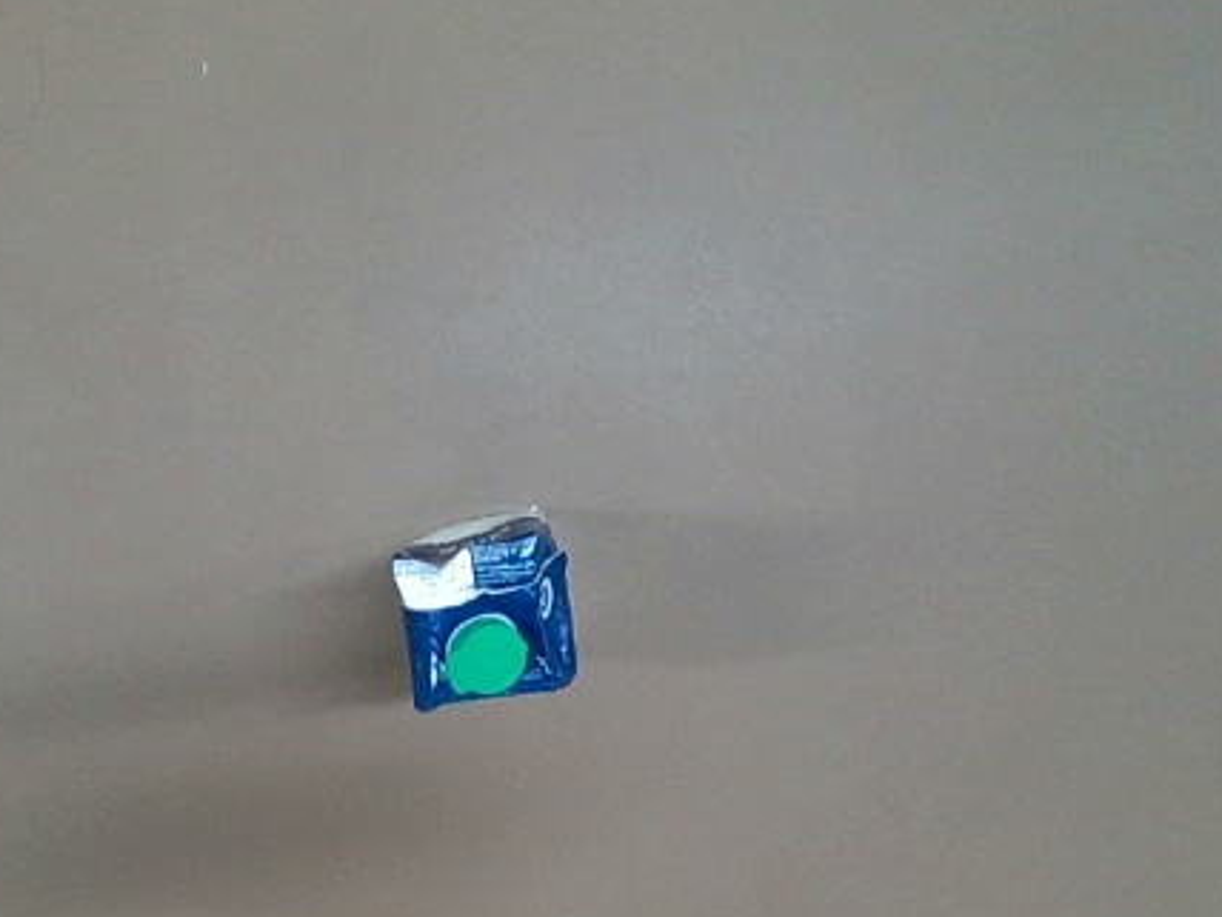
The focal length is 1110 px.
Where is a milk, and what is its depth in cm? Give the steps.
Location: (483, 632)
Opposite edges: (406, 621), (566, 595)
Apparent size = √((566 - 406)² + (621 - 595)²) = 162 px
Real size ≈ 6.9 cm
Distance = focal length · real size / apparent size = 1110 · 6.9 / 162 = 47.3 cm
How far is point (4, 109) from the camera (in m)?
0.622
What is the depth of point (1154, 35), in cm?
60.8
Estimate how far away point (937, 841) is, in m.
0.668
